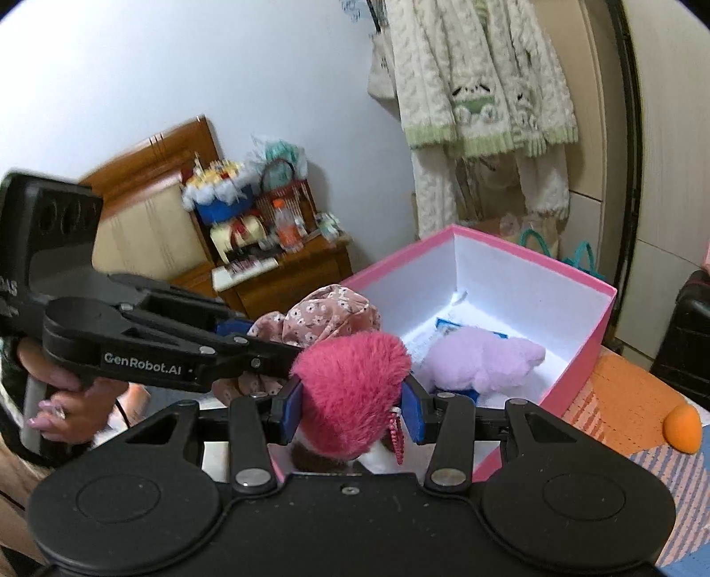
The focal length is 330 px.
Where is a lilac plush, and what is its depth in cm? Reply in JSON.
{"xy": [484, 360], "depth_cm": 23.4}
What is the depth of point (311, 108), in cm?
111.5
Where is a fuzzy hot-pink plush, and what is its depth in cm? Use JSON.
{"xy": [351, 377], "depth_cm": 12.6}
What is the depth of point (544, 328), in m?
0.300
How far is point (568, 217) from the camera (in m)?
0.966
